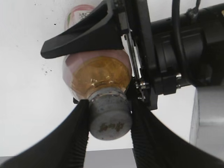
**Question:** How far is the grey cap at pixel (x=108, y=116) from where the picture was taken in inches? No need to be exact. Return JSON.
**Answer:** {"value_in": 4}

